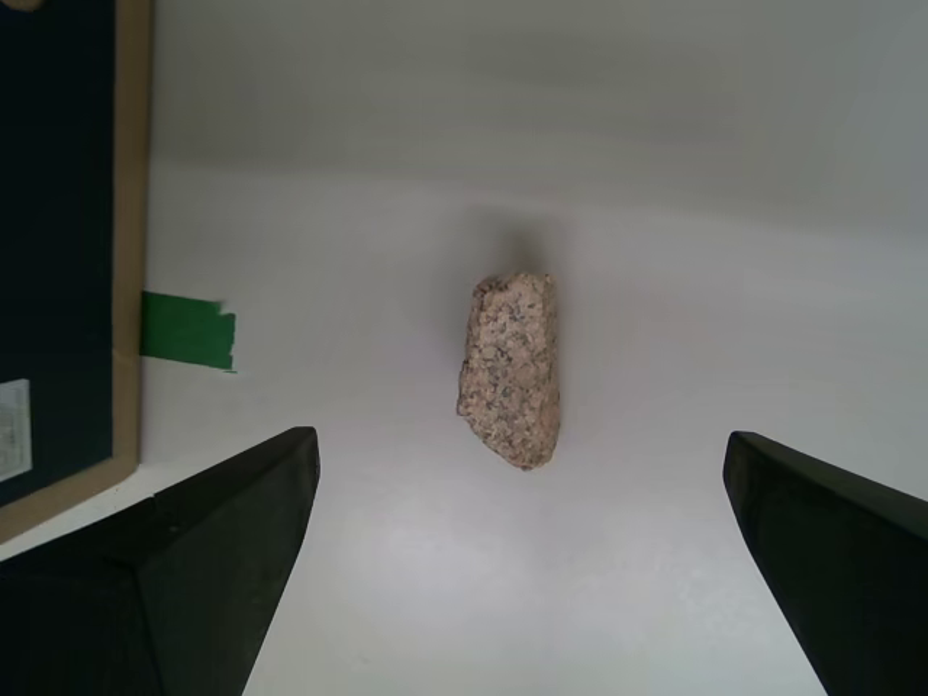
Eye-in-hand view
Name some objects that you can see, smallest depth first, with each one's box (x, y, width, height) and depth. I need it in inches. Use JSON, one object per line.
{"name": "speckled granite stone", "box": [457, 274, 103, 196], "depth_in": 6.9}
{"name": "dark board wooden frame", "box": [0, 0, 152, 542], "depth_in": 7.6}
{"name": "green tape", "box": [141, 293, 95, 77], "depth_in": 8.8}

